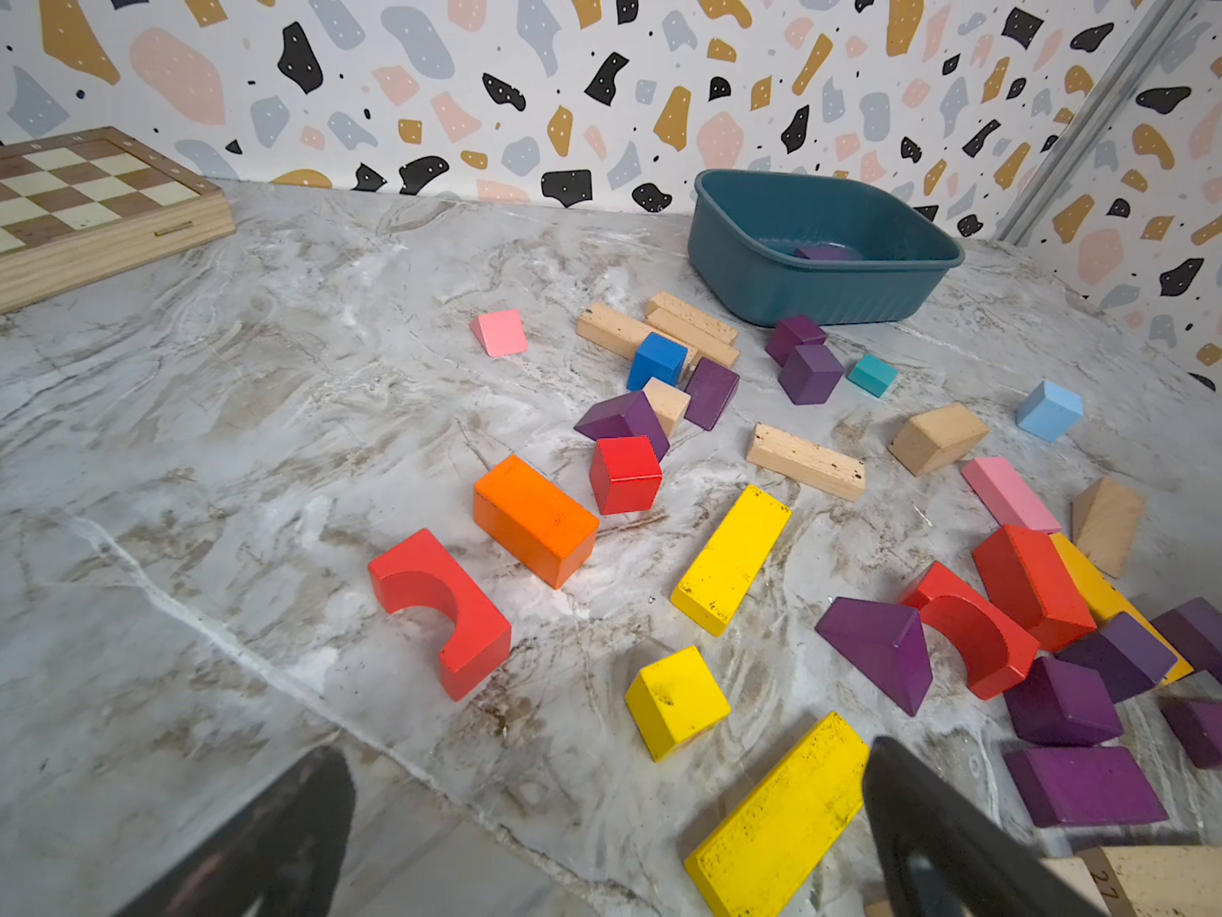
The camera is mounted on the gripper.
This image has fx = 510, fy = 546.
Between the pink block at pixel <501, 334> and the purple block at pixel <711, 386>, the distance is 14.6 cm.
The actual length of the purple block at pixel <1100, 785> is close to 6.2 cm.
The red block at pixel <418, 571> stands 3.0 cm high.
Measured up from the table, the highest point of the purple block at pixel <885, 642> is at 2.8 cm.
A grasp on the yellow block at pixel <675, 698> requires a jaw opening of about 3.5 cm.
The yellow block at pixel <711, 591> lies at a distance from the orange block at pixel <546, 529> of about 8.3 cm.
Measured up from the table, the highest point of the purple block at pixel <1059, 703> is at 2.9 cm.
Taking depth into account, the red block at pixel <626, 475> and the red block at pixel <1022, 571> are 22.5 cm apart.
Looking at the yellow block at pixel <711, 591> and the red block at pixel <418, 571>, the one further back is the yellow block.
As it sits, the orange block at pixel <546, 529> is 2.9 cm tall.
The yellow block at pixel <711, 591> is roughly 2.8 cm across.
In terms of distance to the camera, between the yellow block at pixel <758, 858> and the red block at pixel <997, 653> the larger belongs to the red block.
